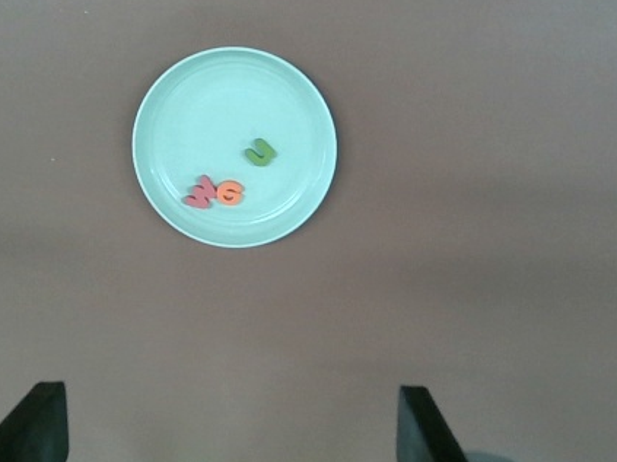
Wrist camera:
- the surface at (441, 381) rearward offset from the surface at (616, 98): 9.7 centimeters
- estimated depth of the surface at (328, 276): 61.0 centimeters
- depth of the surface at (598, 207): 59.6 centimeters
